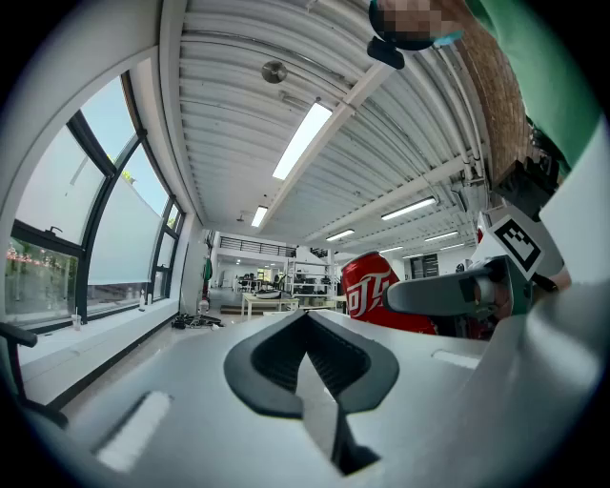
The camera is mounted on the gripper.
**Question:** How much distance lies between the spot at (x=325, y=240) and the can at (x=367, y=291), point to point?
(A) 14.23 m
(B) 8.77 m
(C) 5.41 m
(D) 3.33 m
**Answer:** C

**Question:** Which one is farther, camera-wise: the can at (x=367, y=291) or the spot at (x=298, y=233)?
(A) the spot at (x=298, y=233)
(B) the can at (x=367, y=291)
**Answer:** A

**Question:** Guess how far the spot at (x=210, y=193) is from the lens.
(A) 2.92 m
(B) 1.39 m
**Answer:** A

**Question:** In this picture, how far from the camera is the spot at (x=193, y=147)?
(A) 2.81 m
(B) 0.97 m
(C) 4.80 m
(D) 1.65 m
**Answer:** D

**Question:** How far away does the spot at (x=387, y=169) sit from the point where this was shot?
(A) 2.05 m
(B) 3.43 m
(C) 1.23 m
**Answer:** A

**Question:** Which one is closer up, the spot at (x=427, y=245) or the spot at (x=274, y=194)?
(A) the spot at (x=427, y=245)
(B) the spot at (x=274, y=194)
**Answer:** B

